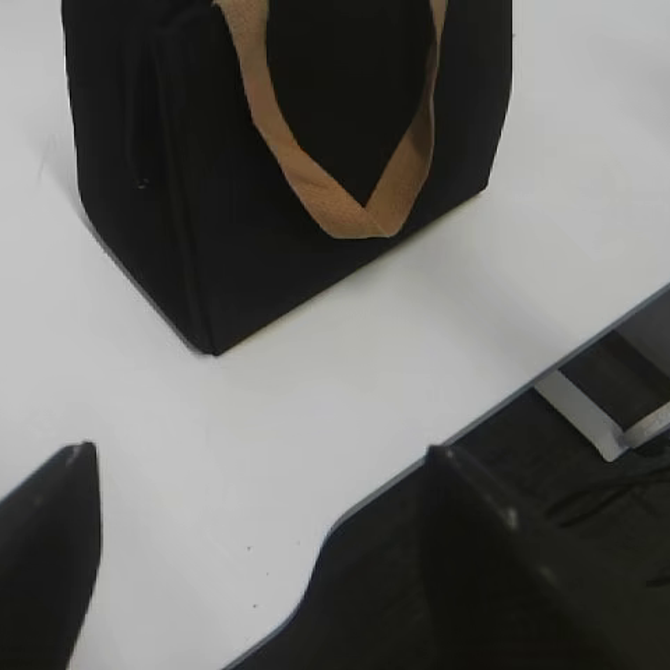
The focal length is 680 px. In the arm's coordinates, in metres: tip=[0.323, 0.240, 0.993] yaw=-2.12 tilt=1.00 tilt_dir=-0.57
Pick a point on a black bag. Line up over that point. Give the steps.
Black bag: pixel (218, 210)
Spot straight below the gripper: below the image
Error right in the image ≈ -0.015 m
Error up in the image ≈ 0.198 m
Image right, in the arm's axes = (cos(yaw), sin(yaw)) = (cos(-2.12), sin(-2.12)) = (-0.522, -0.853)
Image up, in the arm's axes = (-sin(yaw), cos(yaw)) = (0.853, -0.522)
Move = error right * image right + error up * image up = -0.015 * (-0.522, -0.853) + 0.198 * (0.853, -0.522) = (0.177, -0.091) m
Goal = tip + move = (0.323, 0.240) + (0.177, -0.091) = (0.500, 0.149) m
Length of the move = sqrt(0.177^2 + (-0.091)^2) = 0.199 m
Already lined up (within 0.02 m)? 0.199 >= 0.02, so no
